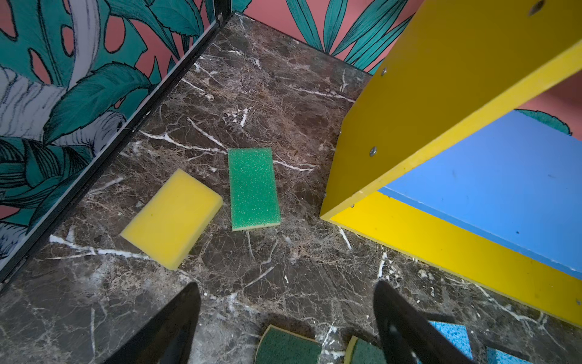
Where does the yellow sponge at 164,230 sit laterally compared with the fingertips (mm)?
left: 142 millimetres

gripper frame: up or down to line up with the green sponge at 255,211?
down

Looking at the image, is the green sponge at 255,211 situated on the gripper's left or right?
left

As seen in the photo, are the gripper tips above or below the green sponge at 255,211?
below

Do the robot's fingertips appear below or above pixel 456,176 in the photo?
below

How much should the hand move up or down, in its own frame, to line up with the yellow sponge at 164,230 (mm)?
down: 78 millimetres

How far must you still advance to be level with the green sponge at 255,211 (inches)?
6.9 inches

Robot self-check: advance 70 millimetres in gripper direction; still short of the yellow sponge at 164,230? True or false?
true

